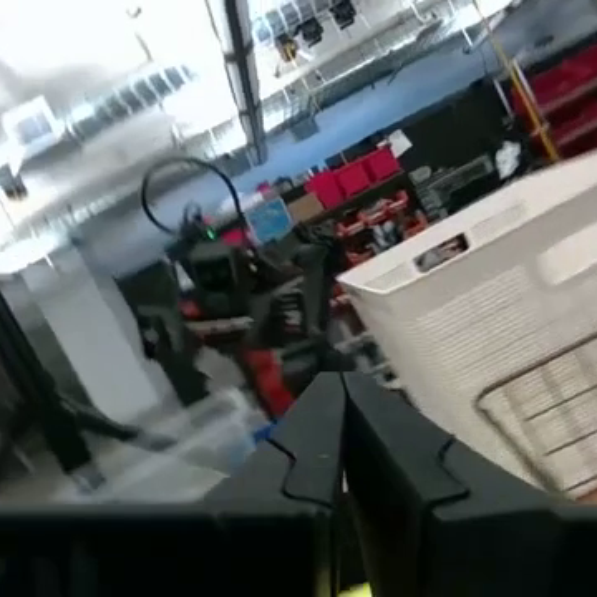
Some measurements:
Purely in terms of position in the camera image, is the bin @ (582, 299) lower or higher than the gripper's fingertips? Higher
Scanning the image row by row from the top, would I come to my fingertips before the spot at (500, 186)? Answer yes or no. No
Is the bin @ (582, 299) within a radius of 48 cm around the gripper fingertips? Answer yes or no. Yes
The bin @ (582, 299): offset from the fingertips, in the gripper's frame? 20.4 cm right, 7.8 cm down and 26.7 cm forward
